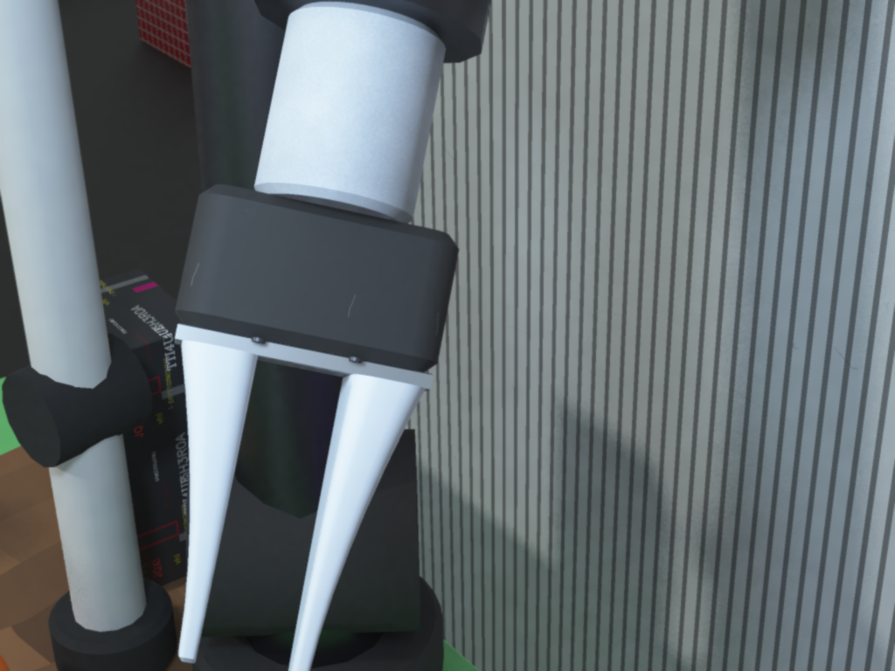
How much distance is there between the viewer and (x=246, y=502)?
2.716 feet

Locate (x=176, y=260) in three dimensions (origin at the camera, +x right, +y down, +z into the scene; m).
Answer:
(-0.549, -0.151, 3.276)

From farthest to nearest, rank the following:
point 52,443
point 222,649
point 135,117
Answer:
1. point 135,117
2. point 222,649
3. point 52,443

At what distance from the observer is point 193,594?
54.4cm

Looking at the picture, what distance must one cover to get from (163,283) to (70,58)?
136.5cm

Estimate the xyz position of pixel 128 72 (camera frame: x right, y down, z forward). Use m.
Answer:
(-0.829, -0.685, 4.216)

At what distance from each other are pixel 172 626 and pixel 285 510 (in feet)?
0.469

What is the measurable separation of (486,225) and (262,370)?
15.09 inches

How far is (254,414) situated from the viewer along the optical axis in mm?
808

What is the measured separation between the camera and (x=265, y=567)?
2.709 feet

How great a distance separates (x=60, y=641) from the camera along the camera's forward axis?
2.949 feet

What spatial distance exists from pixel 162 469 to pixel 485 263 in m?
0.315

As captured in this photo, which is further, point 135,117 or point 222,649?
point 135,117

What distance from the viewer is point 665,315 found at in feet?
3.332

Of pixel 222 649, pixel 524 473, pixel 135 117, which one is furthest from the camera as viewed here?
pixel 135 117

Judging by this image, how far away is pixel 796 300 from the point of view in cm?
91.6

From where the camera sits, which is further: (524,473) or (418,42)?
(524,473)

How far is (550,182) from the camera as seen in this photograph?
107.0cm

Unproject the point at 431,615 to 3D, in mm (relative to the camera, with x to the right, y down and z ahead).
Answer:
(-9, 157, 908)

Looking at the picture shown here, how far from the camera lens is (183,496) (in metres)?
0.971

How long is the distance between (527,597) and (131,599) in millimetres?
438

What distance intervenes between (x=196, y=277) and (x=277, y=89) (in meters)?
0.072

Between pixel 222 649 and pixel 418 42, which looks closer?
pixel 418 42
